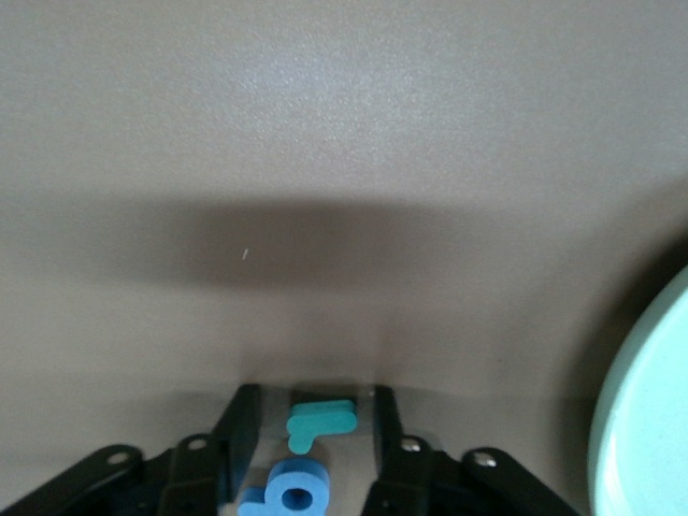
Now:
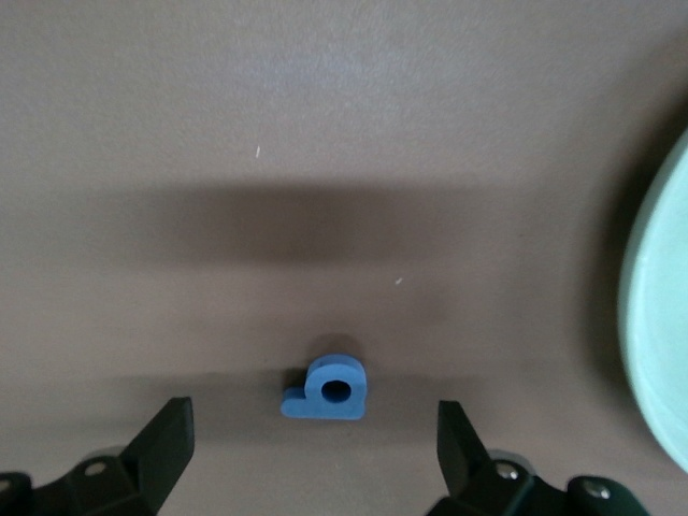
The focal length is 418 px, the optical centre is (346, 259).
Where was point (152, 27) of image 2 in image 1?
[153, 124]
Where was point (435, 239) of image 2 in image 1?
[414, 356]
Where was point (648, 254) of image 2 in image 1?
[621, 407]
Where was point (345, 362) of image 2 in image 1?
[309, 470]
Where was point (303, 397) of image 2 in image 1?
[262, 501]
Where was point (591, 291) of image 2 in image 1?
[563, 421]
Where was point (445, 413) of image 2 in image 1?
on the gripper
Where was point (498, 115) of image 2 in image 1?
[487, 245]
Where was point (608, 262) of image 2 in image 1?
[582, 395]
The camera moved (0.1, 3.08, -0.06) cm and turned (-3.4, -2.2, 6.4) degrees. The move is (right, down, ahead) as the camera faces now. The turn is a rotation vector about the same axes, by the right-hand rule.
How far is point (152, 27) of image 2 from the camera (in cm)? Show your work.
Match in image 1: (153, 124)
Lens distortion: small
Corrected for the turn = (153, 124) rotated by (3.4, 2.2, -6.4) degrees = (153, 120)
Disparity in y = 120 - 27 = 93 px
Pixels from centre = 120 - 259 = -139 px
Depth = (focal length * move down - pixels from centre * move ahead) / disparity = (418 * 3.08 - (-139) * (-0.06)) / 93 = (1287.44 - 8.34) / 93 = 1279.1 / 93 = 13.8 cm
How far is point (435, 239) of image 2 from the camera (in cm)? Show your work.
Match in image 1: (414, 356)
Lens distortion: small
Corrected for the turn = (414, 356) rotated by (3.4, 2.2, -6.4) degrees = (439, 322)
Disparity in y = 322 - 239 = 83 px
Pixels from centre = 322 - 259 = 63 px
Depth = (focal length * move down - pixels from centre * move ahead) / disparity = (418 * 3.08 - 63 * (-0.06)) / 83 = (1287.44 - (-3.78)) / 83 = 1291.22 / 83 = 15.6 cm
